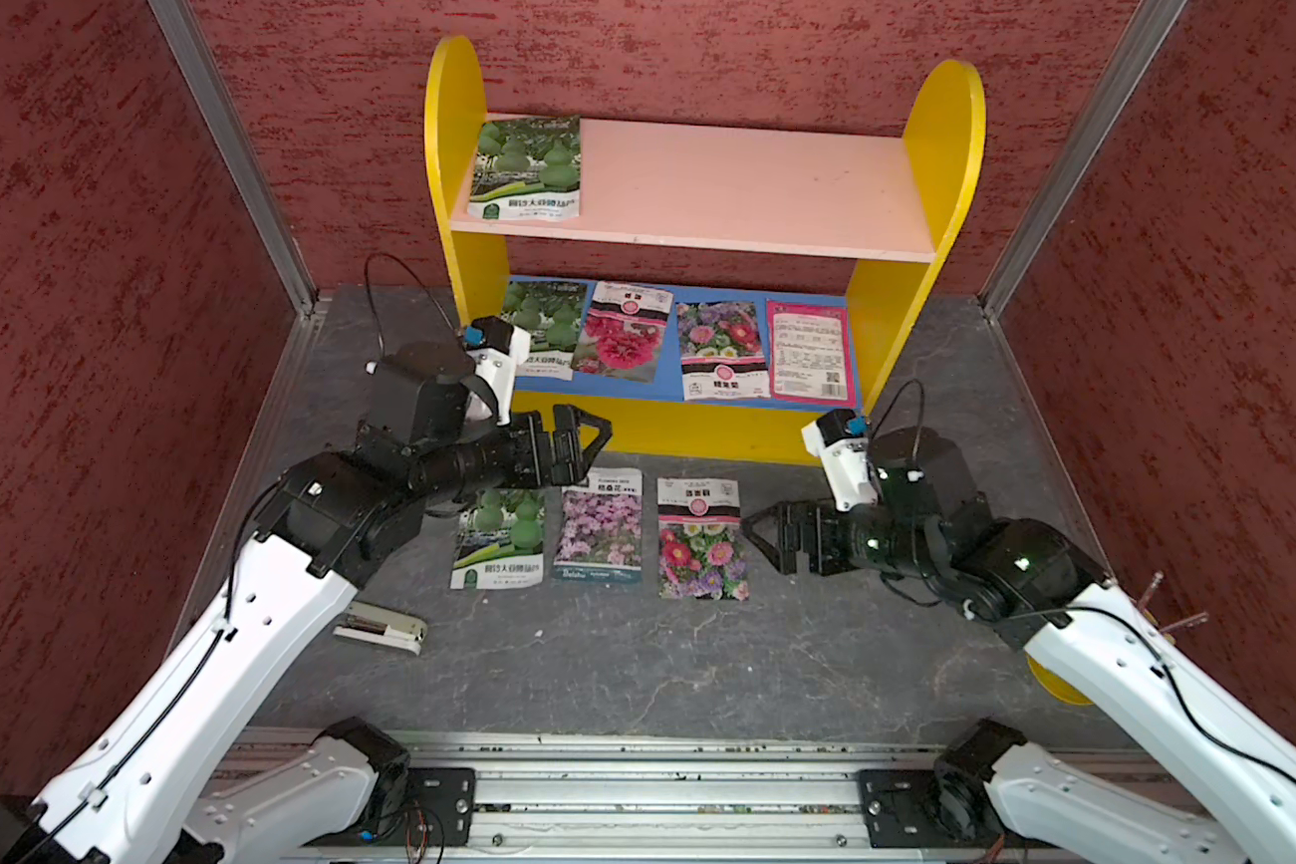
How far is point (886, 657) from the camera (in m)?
0.859
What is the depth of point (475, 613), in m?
0.891
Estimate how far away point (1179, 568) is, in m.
0.868
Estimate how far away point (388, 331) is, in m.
1.191
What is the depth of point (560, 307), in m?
1.012
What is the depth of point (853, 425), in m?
0.671
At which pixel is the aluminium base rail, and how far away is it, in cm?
(454, 791), 75.7 cm
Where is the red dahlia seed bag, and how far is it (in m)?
(623, 337), 0.985 m
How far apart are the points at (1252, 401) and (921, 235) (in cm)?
40.3
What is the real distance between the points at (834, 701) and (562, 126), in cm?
73.2
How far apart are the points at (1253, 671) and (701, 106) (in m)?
0.911
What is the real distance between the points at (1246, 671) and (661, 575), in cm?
63.7
